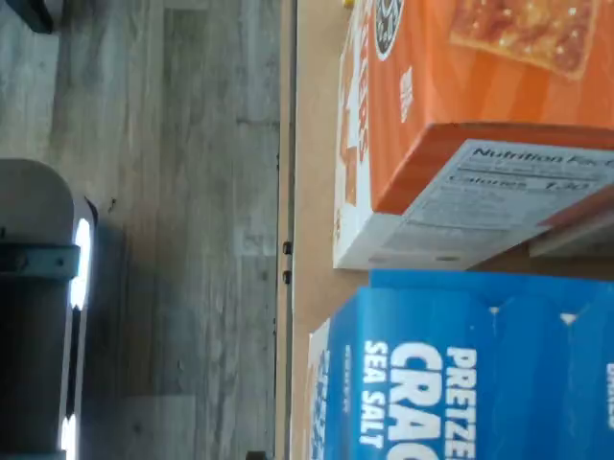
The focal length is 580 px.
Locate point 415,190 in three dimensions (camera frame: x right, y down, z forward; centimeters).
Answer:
(3.2, -1.6, 18.2)

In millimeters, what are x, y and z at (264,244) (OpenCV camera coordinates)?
(-95, 8, 1074)

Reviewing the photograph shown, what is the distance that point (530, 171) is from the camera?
16.1 cm

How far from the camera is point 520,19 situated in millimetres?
140

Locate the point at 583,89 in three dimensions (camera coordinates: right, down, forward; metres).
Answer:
(0.063, -0.036, 0.137)

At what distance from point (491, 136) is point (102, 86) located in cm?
110.5

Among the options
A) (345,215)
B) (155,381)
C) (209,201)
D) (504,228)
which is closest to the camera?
(504,228)

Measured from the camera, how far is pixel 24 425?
666 mm

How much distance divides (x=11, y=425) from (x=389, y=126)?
658 millimetres

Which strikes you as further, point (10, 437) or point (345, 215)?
point (10, 437)

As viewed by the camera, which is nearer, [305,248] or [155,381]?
[305,248]

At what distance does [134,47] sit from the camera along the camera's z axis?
1138 mm

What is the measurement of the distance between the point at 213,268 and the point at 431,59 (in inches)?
37.17

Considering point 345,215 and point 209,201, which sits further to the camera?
point 209,201

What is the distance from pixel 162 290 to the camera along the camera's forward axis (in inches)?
40.89

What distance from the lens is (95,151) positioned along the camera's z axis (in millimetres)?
1084

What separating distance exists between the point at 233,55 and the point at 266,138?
0.185m

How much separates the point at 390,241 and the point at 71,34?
1093 mm

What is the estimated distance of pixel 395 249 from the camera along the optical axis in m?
0.272

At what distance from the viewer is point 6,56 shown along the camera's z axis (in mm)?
1113

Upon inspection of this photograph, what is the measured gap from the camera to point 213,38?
1.156 metres

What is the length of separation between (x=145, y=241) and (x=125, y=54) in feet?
1.234

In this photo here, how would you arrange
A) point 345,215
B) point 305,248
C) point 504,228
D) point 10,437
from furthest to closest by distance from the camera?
point 10,437, point 305,248, point 345,215, point 504,228
